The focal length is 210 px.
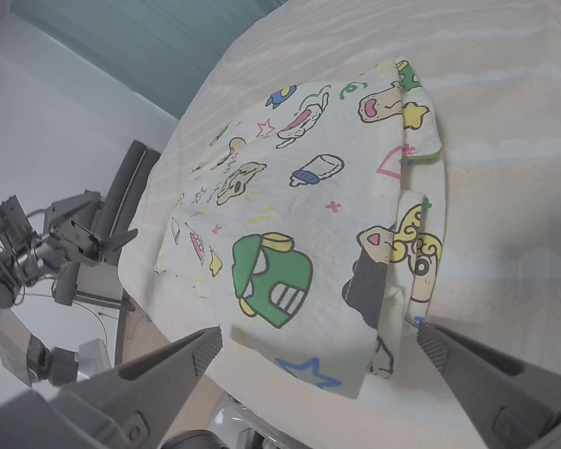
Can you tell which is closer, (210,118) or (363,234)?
(363,234)

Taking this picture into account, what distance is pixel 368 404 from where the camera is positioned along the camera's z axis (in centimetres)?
8.9

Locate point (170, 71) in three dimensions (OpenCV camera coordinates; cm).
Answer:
(-103.1, -134.9, 153.4)

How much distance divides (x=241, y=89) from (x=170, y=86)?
1.908 metres

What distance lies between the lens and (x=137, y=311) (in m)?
1.765

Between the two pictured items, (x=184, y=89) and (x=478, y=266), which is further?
(x=184, y=89)

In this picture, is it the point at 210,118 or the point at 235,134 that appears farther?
the point at 210,118

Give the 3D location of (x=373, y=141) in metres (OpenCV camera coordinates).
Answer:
(0.057, -0.053, 0.116)

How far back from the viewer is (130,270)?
521 mm

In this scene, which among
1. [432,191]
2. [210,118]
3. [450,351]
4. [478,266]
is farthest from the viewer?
[210,118]

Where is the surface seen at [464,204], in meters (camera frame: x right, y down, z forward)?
(0.105, -0.012, 0.091)

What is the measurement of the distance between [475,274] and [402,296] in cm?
4.2

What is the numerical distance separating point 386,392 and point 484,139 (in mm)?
168

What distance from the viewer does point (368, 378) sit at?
0.310 ft

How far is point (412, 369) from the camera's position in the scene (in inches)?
3.22

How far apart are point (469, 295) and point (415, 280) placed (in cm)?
3.1

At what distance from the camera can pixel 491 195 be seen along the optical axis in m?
0.081

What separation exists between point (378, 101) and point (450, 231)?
0.320 ft

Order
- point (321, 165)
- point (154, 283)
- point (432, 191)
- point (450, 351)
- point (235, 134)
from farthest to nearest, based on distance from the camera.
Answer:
point (154, 283) → point (235, 134) → point (321, 165) → point (432, 191) → point (450, 351)

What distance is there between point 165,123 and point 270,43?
2.034m

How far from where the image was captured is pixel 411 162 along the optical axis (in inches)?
4.49

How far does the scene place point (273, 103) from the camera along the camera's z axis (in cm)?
20.1

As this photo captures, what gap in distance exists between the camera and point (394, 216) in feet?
0.317
